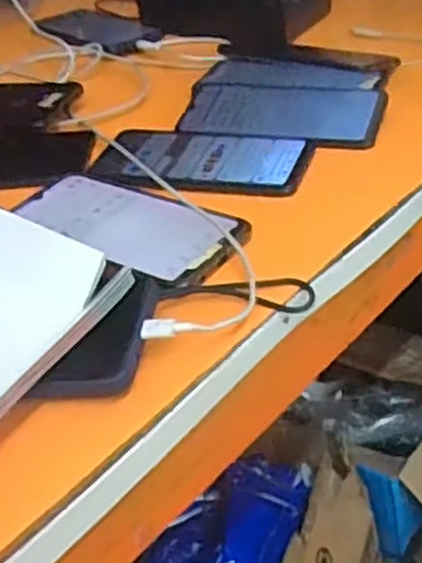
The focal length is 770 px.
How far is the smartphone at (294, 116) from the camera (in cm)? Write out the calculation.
Opposite edges: (183, 113), (382, 119)
Actual size across the view ≈ 16.5 cm
Apparent size = √((382 − 183)² + (119 − 113)²) = 199 px
Depth = focal length × actual size ÷ apparent size = 770 × 16.5 ÷ 199 = 63.8 cm
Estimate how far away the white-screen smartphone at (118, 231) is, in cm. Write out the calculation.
Opposite edges: (22, 202), (227, 259)
Actual size across the view ≈ 14.5 cm
Apparent size = √((227 − 22)² + (259 − 202)²) = 213 px
Depth = focal length × actual size ÷ apparent size = 770 × 14.5 ÷ 213 = 52.4 cm
